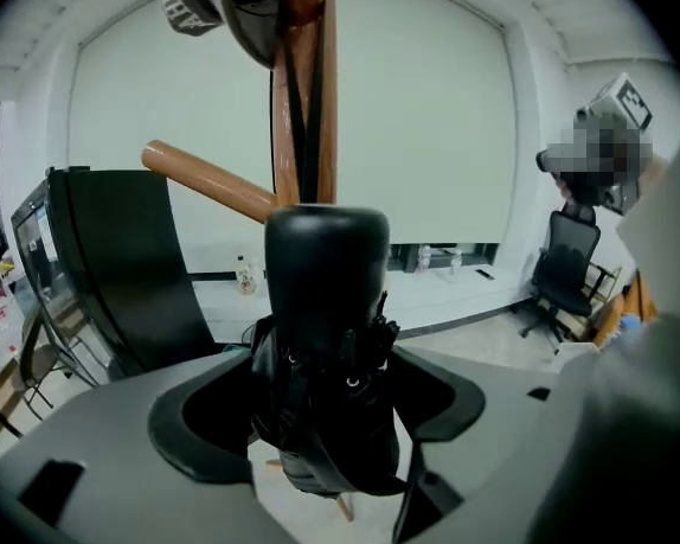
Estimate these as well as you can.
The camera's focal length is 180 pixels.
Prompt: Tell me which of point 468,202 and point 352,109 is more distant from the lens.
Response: Point 468,202

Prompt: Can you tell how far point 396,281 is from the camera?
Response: About 109.0 cm

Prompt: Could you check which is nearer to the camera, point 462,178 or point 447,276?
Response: Point 462,178

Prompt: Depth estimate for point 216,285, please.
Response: About 97.2 cm

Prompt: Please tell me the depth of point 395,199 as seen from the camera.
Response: About 92.9 cm

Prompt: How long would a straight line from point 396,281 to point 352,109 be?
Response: About 98.1 cm

